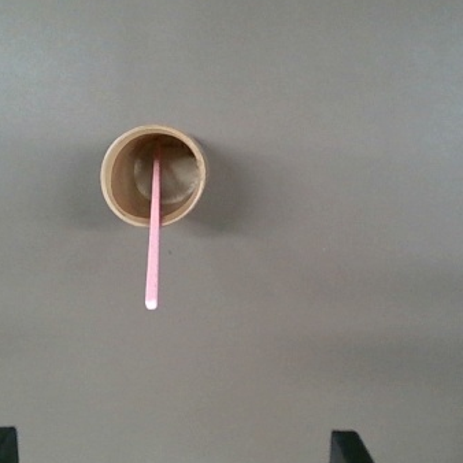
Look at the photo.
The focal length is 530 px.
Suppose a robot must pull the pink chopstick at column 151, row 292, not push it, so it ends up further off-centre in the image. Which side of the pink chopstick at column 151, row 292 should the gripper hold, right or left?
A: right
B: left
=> B
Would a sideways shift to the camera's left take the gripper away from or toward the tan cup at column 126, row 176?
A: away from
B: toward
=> B
